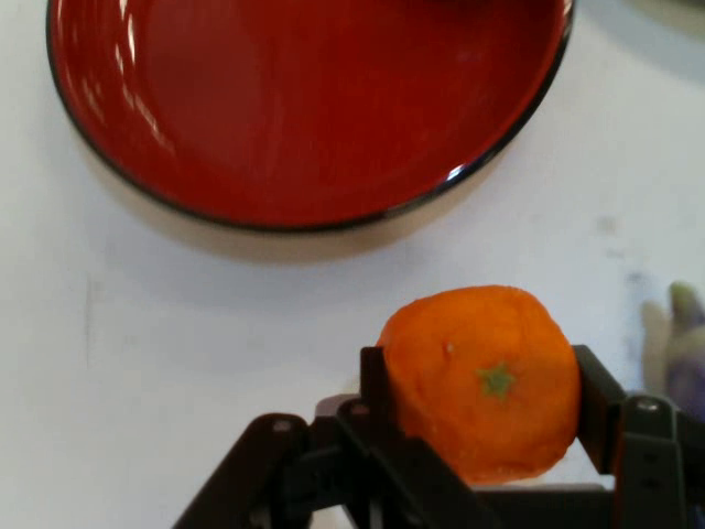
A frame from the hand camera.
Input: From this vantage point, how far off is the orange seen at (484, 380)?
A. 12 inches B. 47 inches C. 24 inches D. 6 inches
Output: D. 6 inches
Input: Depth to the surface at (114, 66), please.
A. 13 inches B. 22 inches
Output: A. 13 inches
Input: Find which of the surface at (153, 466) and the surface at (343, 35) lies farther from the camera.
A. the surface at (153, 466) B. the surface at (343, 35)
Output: B. the surface at (343, 35)
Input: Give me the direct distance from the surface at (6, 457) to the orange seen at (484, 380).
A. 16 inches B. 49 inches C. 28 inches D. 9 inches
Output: D. 9 inches
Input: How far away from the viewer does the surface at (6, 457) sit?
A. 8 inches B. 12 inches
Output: B. 12 inches
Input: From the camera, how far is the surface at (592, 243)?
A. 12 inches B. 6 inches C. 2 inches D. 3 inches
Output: A. 12 inches
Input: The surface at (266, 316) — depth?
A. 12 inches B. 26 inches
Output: A. 12 inches
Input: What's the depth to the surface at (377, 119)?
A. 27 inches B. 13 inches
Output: B. 13 inches
